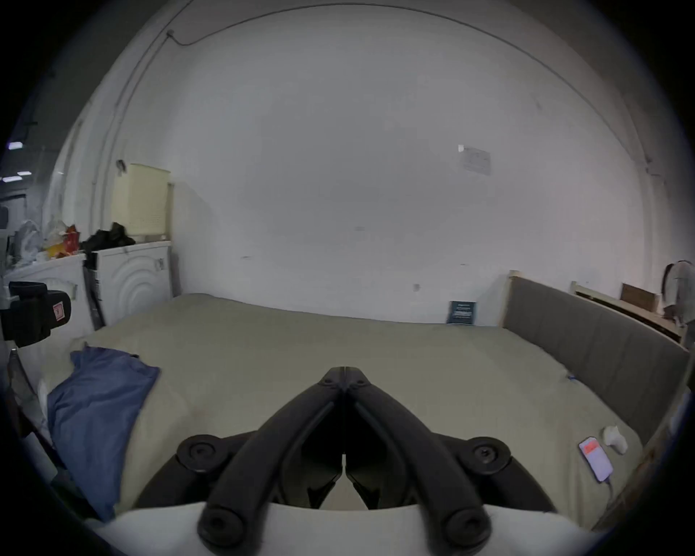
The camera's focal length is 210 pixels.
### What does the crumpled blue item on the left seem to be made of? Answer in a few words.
soft fabric

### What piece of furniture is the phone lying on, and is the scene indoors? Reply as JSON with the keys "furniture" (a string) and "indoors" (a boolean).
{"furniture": "bed", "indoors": true}

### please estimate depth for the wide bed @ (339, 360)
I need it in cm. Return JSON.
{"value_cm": 66.9}

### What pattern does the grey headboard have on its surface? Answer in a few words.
vertical seams forming panels

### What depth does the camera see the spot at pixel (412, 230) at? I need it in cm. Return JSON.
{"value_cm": 103.2}

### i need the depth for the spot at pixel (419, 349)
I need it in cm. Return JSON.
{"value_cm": 76.8}

